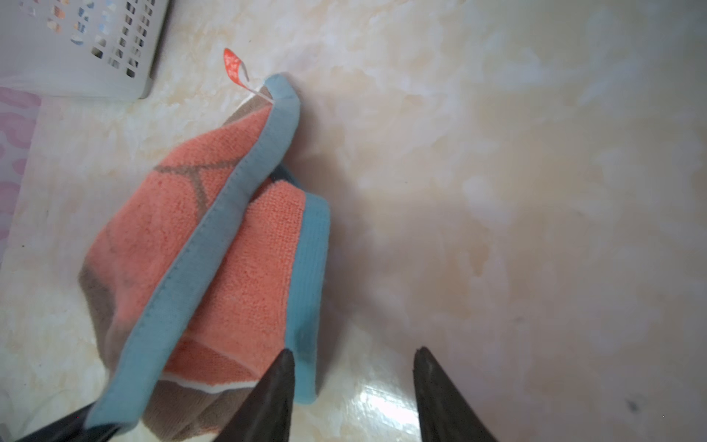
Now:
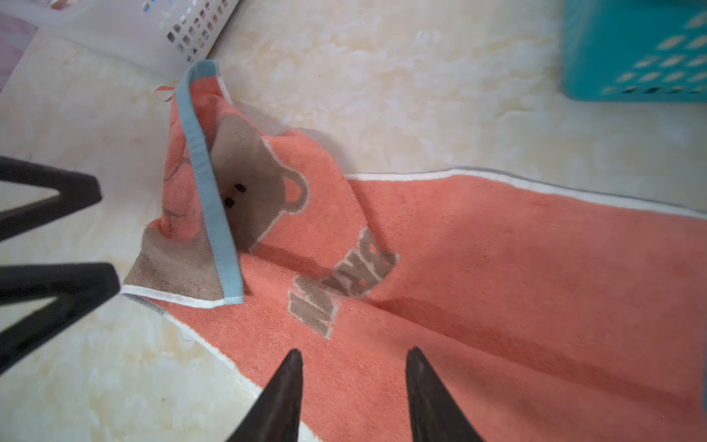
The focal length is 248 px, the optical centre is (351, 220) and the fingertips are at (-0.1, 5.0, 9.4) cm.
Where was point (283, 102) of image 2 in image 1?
[221, 85]
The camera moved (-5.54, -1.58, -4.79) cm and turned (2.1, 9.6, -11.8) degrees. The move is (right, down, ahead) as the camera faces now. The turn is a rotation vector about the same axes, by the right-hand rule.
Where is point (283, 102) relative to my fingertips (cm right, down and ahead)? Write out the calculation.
In image 1: (221, 85)
Lens distortion: small
With the camera's turn undone = (221, 85) rotated by (-2.1, -9.6, 11.8) degrees = (200, 54)
Disparity in x = 200 - 283 = -83 px
Pixels from centre = 200 - 351 = -151 px
Depth = (focal length * move right - pixels from centre * move ahead) / disparity = (248 * (-5.54) - (-151) * (-4.79)) / (-83) = (-1373.92 - 723.29) / (-83) = -2097.21 / (-83) = 25.3 cm
Right of the camera: about -6.9 cm
Down from the camera: about -11.3 cm
From the fingertips = (right, down, depth) - fingertips = (-6.9, -11.3, 25.3) - (-0.1, 5.0, 9.4) = (-6.8, -16.3, 15.9) cm
Is that point where the fingertips would close? no
